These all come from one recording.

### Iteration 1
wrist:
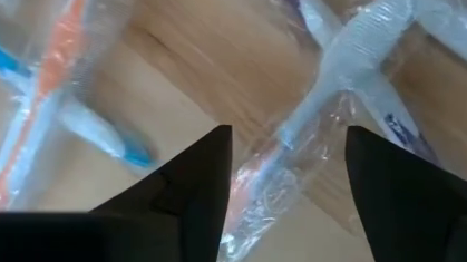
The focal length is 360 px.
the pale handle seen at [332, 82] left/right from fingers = right 1.6 centimetres
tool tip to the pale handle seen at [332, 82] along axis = 2.4 centimetres

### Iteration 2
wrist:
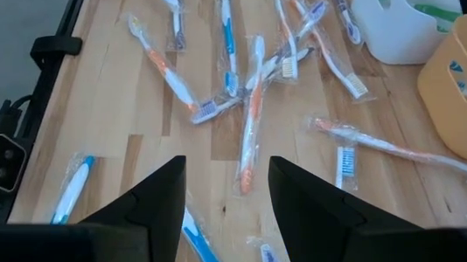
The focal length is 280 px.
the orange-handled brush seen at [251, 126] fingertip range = 18.9 centimetres

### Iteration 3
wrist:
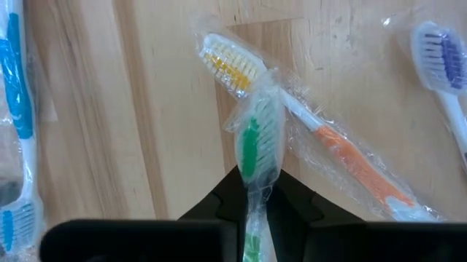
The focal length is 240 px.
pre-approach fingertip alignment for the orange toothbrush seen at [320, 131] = right 3.2 centimetres, up 1.5 centimetres
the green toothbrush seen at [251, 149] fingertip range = 2.5 centimetres

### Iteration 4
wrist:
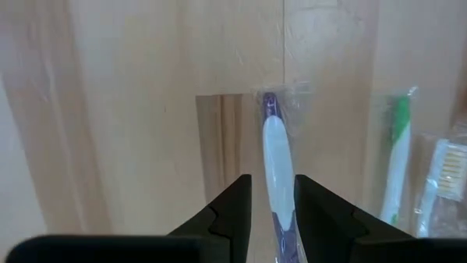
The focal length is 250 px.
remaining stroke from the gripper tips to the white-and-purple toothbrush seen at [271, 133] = 2.2 centimetres
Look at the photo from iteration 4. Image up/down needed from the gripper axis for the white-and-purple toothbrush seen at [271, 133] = up
